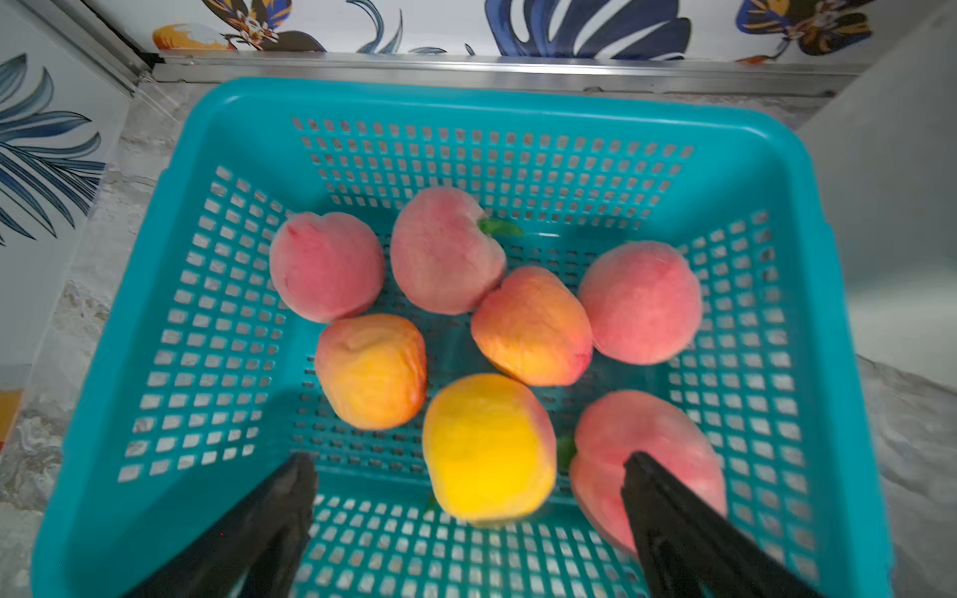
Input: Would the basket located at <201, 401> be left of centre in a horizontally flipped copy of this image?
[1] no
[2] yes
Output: 1
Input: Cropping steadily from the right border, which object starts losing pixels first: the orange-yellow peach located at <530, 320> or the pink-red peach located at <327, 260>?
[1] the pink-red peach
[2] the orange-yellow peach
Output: 2
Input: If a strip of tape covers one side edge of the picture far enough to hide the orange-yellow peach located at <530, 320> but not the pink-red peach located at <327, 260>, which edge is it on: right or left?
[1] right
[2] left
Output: 1
